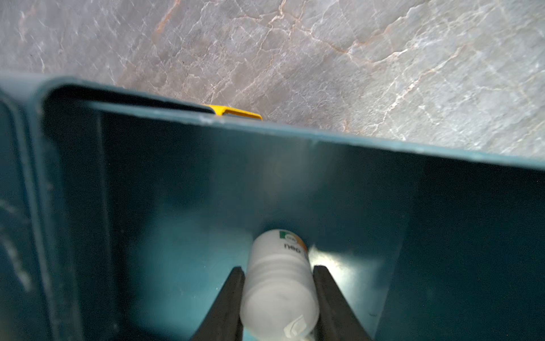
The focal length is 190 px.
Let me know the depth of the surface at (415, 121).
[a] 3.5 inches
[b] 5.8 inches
b
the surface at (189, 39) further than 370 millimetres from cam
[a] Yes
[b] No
b
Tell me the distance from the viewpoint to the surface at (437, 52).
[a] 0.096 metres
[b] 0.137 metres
b
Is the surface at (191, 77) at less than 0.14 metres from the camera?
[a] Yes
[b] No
b
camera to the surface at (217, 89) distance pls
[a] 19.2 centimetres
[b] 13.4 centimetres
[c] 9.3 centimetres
a
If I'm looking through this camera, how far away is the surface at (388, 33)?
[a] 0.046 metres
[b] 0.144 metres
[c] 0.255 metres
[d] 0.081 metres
b
